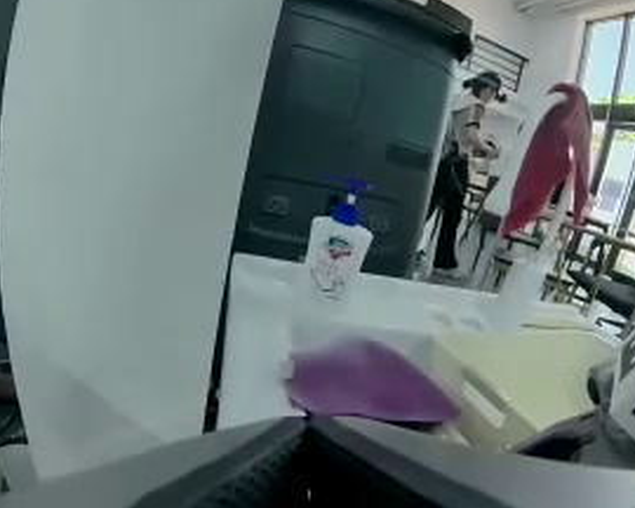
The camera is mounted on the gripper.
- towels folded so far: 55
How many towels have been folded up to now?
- So far, 55 towels have been folded.
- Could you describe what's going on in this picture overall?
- A gripper's dark jaws reach toward a white surface holding a pump bottle, a purple cloth and a pale yellow basket, with a red cloth raised up on the right. Behind it are a large dark bin and a person in a cap standing in a bright room with tall windows.
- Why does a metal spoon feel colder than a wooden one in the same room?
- Metal conducts heat away from your hand faster than wood does, so it feels colder.
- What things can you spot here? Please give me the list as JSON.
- ["pump bottle", "purple cloth", "red cloth", "pale yellow basket", "white surface", "dark bin", "person", "chairs", "windows", "gripper"]
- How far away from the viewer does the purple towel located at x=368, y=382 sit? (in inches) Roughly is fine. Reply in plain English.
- From where the picture was taken, the purple towel located at x=368, y=382 is about 12 in away.
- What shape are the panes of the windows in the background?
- The window panes are rectangular.
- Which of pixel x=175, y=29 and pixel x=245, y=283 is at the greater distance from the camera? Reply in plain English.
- Looking at pixel x=175, y=29 and pixel x=245, y=283, the one further back is pixel x=245, y=283.
